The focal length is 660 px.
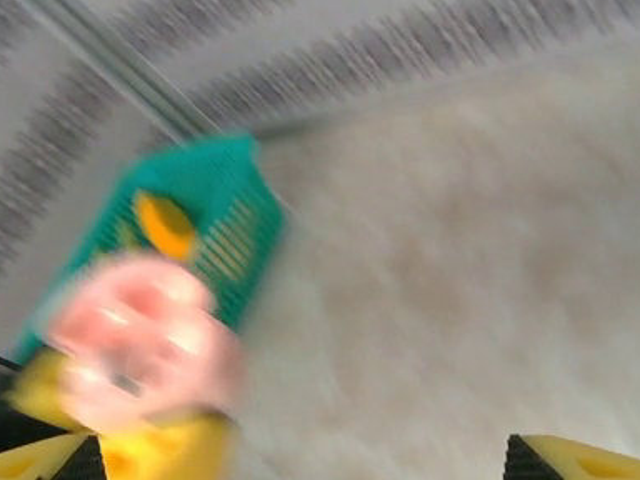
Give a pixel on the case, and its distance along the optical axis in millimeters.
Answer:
[144,347], 177 millimeters

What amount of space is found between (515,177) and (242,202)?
0.267m

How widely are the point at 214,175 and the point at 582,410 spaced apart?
1.578 ft

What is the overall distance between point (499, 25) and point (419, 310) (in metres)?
0.264

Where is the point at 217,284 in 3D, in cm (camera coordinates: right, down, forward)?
(-10.2, 4.3, 64.8)

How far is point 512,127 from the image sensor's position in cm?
59.4

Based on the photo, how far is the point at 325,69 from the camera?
0.719 metres

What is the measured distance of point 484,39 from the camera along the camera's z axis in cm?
60.2

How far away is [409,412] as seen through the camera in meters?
0.492

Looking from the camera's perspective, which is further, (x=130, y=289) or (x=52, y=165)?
(x=52, y=165)

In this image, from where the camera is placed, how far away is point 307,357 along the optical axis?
0.592 m

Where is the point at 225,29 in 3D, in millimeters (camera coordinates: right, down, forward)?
(-105, -235, 722)

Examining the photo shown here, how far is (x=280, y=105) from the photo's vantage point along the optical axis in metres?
0.809

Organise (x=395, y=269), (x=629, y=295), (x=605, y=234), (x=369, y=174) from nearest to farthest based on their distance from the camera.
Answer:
(x=629, y=295), (x=605, y=234), (x=395, y=269), (x=369, y=174)

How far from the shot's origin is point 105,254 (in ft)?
2.610

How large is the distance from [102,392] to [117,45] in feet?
2.377

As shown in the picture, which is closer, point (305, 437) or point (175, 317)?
point (175, 317)

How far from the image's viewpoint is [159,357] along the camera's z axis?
0.175 meters
